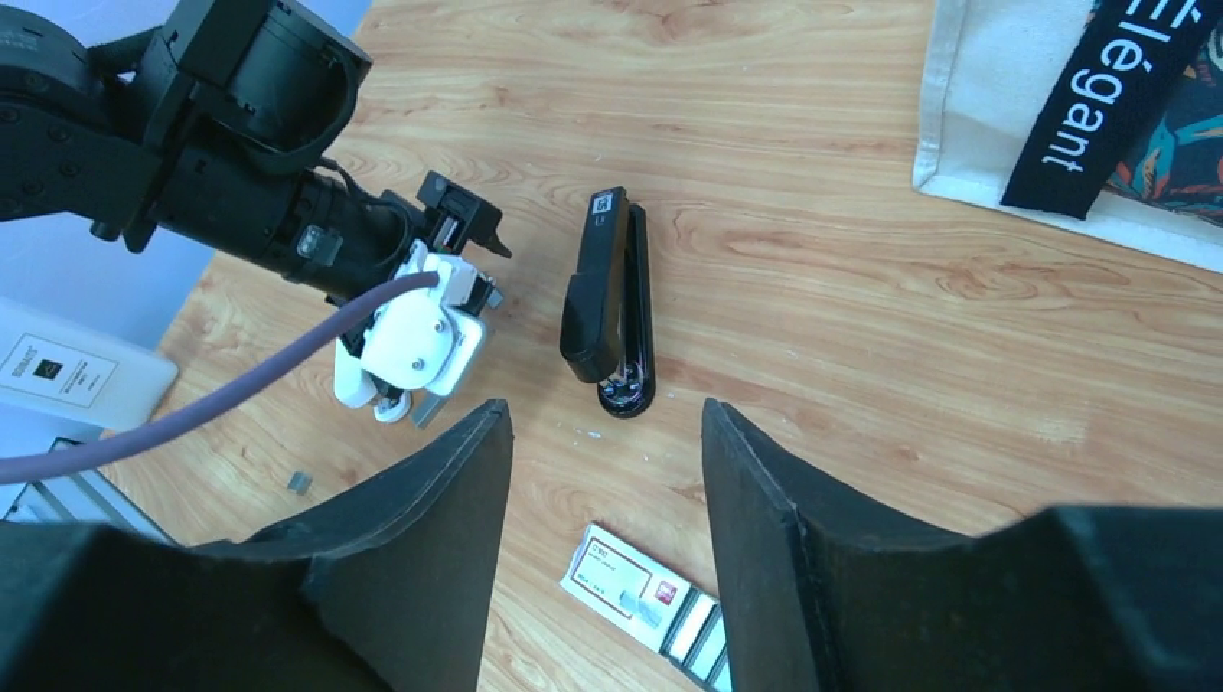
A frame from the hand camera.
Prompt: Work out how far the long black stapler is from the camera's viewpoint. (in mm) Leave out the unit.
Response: 343

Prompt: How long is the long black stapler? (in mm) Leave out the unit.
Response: 146

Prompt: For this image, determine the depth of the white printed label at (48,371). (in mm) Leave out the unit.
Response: 514

